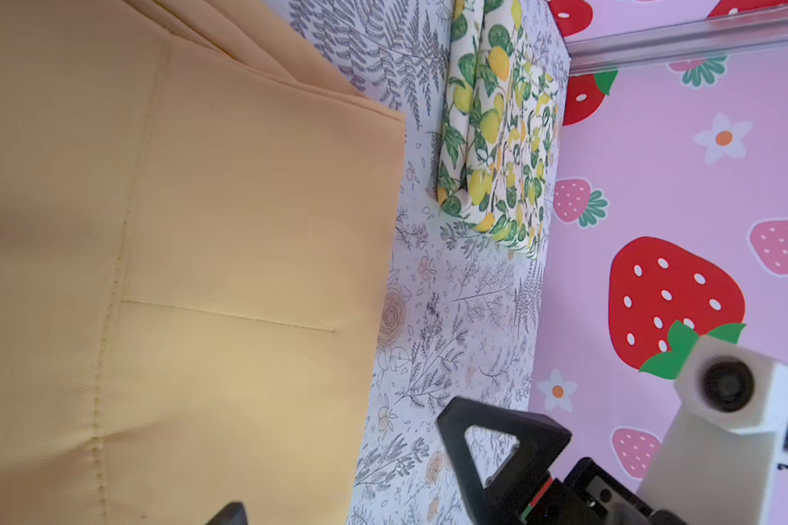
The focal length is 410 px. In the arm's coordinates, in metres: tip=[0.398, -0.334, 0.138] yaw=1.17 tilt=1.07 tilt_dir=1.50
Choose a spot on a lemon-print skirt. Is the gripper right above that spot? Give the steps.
Lemon-print skirt: pixel (498, 118)
Spot straight below the gripper: (178, 409)
Offset right in the picture: about 0.229 m
Offset up in the picture: about 0.126 m
Picture right, in the arm's axes = (cos(yaw), sin(yaw)) = (cos(1.17), sin(1.17)) = (0.390, 0.921)
Picture up, in the arm's axes = (-sin(yaw), cos(yaw)) = (-0.921, 0.390)
Move = offset right * picture right + offset up * picture up = 0.229 * (0.390, 0.921) + 0.126 * (-0.921, 0.390) = (-0.027, 0.260) m
Goal = tip + move = (0.398, -0.334) + (-0.027, 0.260) = (0.371, -0.074) m
Length of the move = sqrt((-0.027)^2 + 0.260^2) = 0.261 m
Lined up (within 0.02 m)? 0.261 >= 0.02, so no
